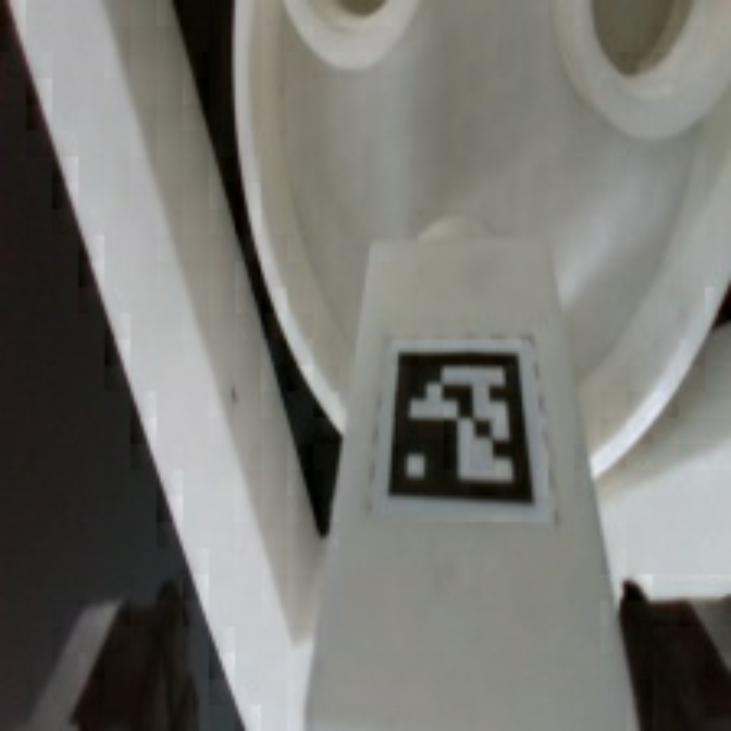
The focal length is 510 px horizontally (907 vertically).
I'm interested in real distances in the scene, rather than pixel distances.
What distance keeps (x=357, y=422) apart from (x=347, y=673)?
0.03m

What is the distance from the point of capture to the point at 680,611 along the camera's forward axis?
2.92 inches

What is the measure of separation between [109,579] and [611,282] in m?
0.16

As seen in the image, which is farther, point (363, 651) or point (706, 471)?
point (706, 471)

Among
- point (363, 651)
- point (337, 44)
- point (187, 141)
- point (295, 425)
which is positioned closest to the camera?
point (363, 651)

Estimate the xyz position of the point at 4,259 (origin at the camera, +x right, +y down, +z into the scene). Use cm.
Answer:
(-10.9, -1.7, 15.4)

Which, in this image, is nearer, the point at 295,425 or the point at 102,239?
the point at 102,239

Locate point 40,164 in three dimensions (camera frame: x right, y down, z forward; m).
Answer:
(-0.094, -0.031, 0.147)

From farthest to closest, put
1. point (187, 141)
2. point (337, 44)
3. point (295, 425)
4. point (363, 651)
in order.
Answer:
point (295, 425) → point (187, 141) → point (337, 44) → point (363, 651)

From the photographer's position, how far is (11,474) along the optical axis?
0.17 meters

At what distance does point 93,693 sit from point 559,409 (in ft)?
0.22

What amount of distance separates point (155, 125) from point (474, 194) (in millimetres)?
73

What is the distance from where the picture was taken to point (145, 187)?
0.370ft

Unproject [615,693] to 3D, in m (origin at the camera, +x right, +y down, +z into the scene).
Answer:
(0.027, 0.020, 0.056)

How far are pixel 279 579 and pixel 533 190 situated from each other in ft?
0.27

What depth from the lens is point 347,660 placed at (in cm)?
6.2

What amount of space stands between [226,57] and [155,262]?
37 millimetres

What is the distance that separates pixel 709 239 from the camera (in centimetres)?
10.4

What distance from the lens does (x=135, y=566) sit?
16.9 cm

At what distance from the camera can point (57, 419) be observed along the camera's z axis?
163 mm

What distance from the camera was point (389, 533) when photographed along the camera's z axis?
0.230ft

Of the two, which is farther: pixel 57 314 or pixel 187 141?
pixel 57 314

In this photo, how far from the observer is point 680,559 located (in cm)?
11.1
